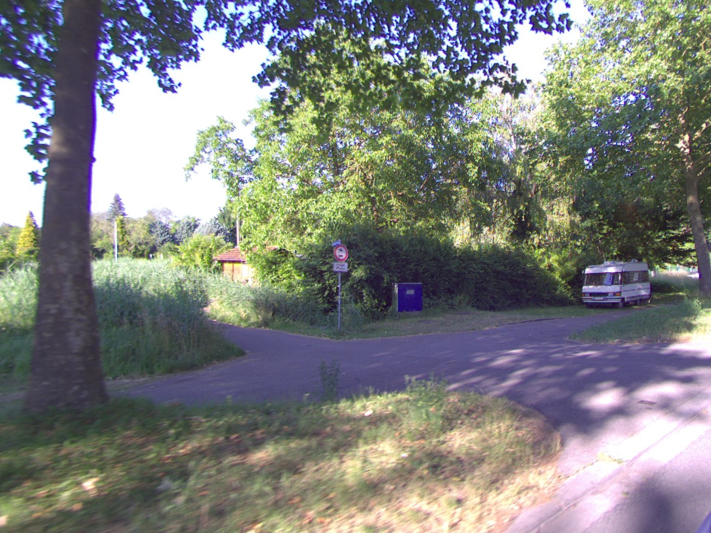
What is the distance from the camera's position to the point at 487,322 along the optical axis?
1696cm

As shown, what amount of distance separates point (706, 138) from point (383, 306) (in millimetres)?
20208

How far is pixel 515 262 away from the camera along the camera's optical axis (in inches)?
999

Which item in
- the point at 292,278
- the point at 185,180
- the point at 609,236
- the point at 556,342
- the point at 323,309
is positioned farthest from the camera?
the point at 609,236

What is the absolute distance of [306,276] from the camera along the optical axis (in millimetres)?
19762

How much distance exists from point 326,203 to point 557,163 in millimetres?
11136

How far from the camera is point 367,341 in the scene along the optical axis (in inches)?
553

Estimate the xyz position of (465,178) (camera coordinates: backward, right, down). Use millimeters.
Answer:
(-28333, 6959, -5328)

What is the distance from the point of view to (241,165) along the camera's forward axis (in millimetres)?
24216

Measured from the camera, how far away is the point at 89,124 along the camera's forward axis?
15.5ft

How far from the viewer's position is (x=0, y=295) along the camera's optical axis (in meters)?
13.8

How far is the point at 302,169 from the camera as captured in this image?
1009 inches

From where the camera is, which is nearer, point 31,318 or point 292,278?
point 31,318

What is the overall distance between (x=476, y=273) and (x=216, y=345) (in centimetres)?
1433

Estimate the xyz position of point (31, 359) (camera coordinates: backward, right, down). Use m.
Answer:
(-10.52, -7.14, 1.98)

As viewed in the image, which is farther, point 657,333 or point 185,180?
point 185,180

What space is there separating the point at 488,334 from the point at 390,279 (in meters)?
5.07

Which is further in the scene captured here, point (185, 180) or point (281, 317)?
point (185, 180)

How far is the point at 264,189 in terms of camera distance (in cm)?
1982

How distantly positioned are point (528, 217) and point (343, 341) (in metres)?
20.1

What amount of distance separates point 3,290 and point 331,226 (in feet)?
35.1

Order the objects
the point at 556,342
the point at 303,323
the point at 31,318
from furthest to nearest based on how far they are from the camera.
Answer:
the point at 303,323 > the point at 31,318 > the point at 556,342

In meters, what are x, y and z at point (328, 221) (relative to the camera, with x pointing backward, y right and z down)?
(-18.34, -1.06, -1.72)
